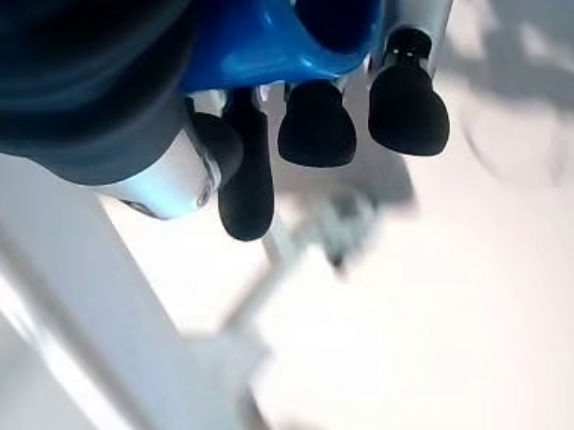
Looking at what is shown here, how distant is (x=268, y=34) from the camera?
76mm

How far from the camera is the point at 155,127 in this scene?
75mm

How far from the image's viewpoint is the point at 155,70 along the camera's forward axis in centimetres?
6.5

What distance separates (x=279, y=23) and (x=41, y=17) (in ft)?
0.123

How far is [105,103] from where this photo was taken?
0.206 ft

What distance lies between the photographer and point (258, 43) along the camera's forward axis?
78 mm

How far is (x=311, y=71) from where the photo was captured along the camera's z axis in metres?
0.085

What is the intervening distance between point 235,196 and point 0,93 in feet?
0.274

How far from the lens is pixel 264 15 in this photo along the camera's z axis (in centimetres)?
7.4

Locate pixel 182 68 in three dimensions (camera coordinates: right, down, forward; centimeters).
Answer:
(-1.5, -2.2, 6.9)

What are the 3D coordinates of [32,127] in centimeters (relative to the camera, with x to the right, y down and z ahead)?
(-3.5, -1.2, 6.3)

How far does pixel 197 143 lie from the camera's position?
101 mm

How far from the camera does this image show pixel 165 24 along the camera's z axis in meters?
0.059

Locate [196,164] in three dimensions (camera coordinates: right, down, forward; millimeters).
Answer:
(-20, -11, 101)
